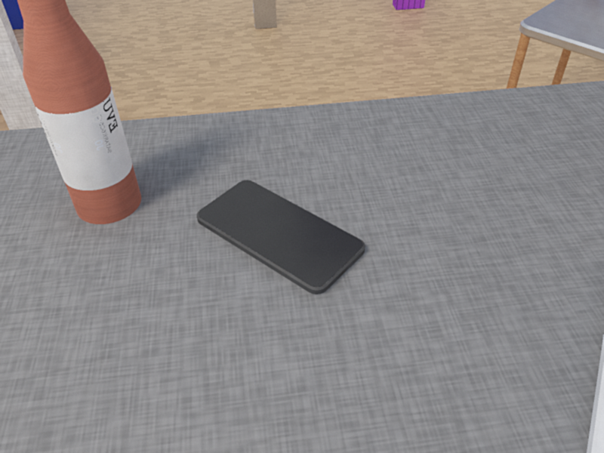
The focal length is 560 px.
- the phone at (282, 235) distance from lens: 476 mm
- the spot at pixel (90, 112) distance from lens: 430 mm
- the spot at pixel (273, 314) distance from lens: 426 mm
- the spot at pixel (396, 135) distance from lens: 598 mm
- the spot at pixel (34, 117) distance from lens: 1791 mm
- the spot at pixel (68, 426) distance from lens: 362 mm
